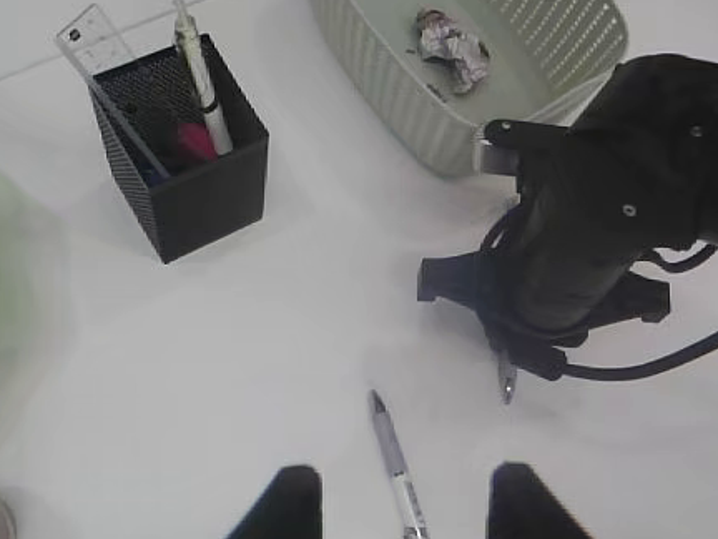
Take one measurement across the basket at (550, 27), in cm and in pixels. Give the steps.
True size ≈ 19.0 cm
Opposite edges: (338, 56), (620, 56)
Size in the image = 620 - 338 = 282 px
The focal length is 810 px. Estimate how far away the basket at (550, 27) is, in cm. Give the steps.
Depth = focal length * true size / size in the image = 810 * 19.0 / 282 = 54.6 cm
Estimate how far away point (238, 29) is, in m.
0.590
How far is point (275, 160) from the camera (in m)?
0.563
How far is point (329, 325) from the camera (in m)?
0.530
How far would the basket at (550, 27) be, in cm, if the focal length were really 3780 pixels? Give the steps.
Depth = focal length * true size / size in the image = 3780 * 19.0 / 282 = 254.7 cm
